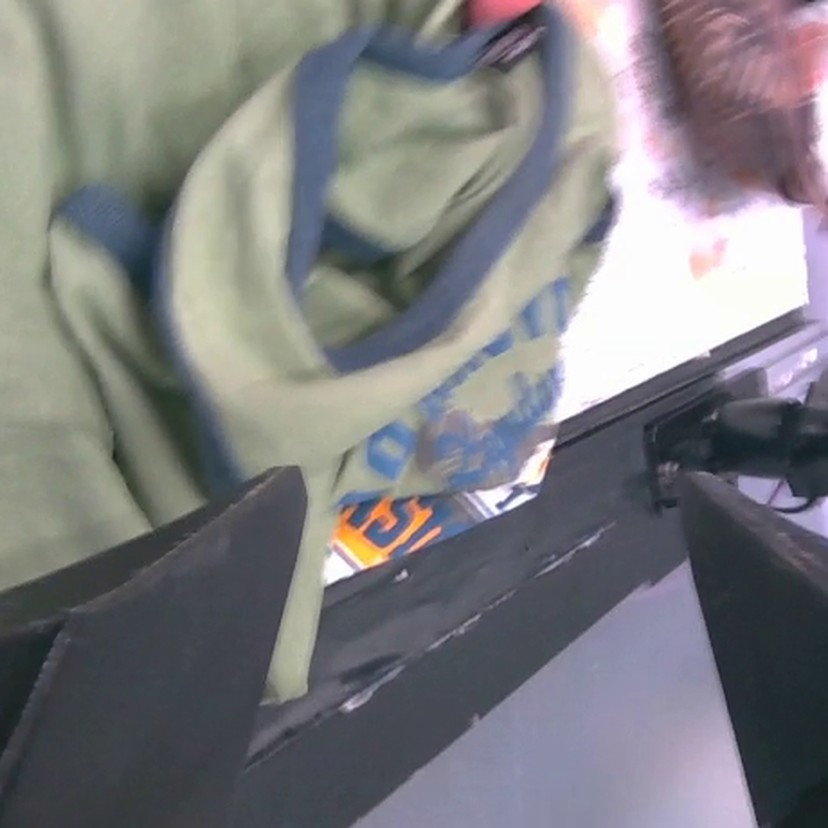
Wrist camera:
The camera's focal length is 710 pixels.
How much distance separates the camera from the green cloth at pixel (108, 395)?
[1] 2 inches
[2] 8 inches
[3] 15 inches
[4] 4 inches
2
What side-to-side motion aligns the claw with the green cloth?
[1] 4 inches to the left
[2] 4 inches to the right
1
